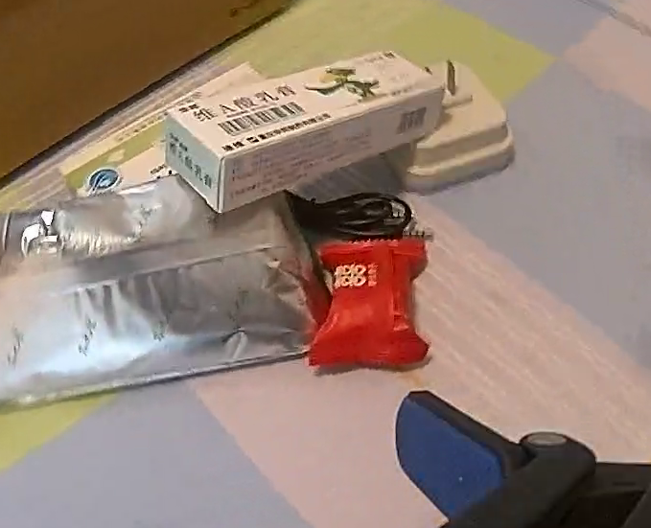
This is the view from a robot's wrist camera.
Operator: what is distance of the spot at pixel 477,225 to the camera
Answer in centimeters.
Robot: Its depth is about 33.8 cm.
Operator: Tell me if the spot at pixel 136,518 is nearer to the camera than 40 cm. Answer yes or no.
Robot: yes
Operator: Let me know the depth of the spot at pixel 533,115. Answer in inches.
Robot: The depth is 15.1 in.
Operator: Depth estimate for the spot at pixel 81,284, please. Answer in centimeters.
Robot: Approximately 26.5 cm.
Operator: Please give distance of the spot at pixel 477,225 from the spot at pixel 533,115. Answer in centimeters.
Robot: About 9.0 cm apart.
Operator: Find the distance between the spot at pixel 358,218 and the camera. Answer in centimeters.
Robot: Maybe 33.0 cm.
